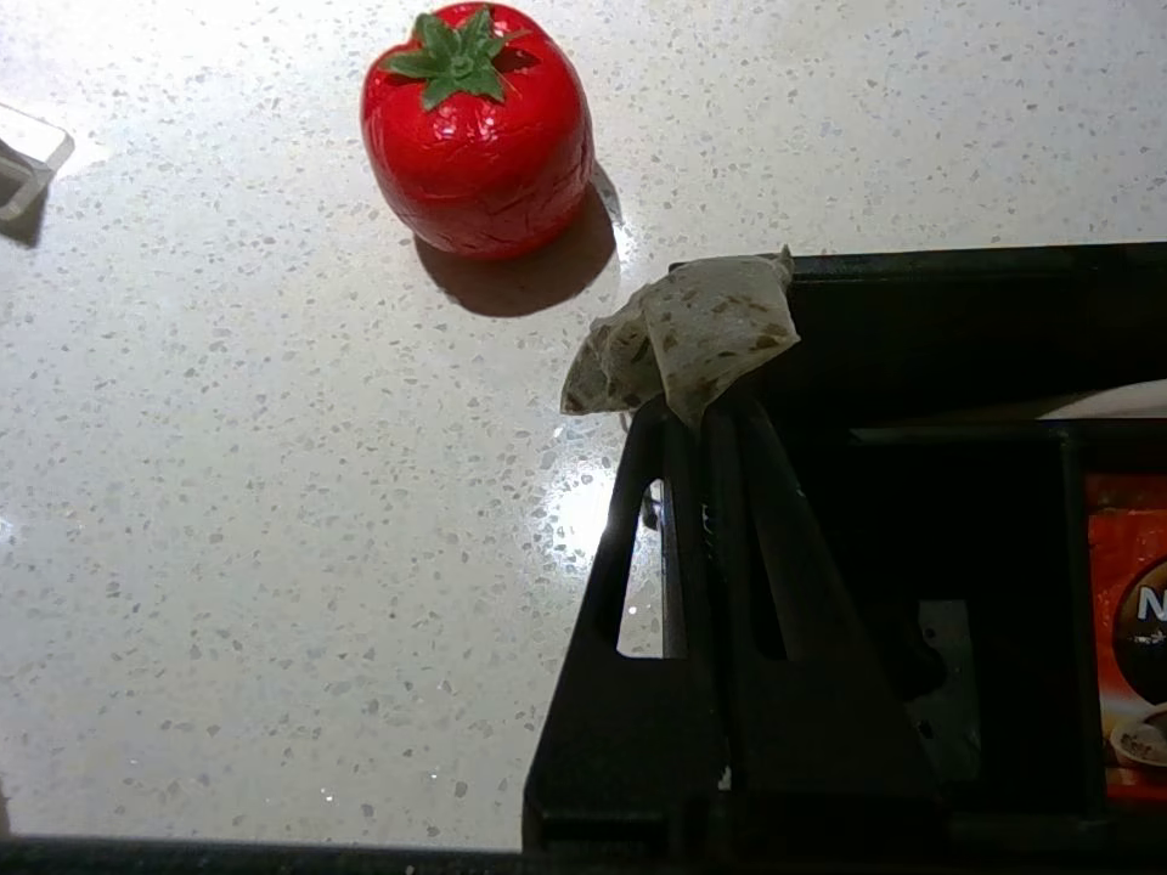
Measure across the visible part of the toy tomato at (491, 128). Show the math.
Real size ≈ 6.9 cm
Edges: (372, 166), (586, 98)
Size in the image = √((586 − 372)² + (166 − 98)²) = 225 px
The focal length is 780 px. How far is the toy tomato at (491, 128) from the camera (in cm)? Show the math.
Distance = focal length × real size / size in the image = 780 × 6.9 / 225 = 23.9 cm
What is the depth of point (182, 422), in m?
0.27
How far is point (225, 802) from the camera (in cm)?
22.8
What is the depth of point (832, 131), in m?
0.28
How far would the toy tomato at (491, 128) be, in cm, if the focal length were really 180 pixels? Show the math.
Distance = focal length × real size / size in the image = 180 × 6.9 / 225 = 5.5 cm
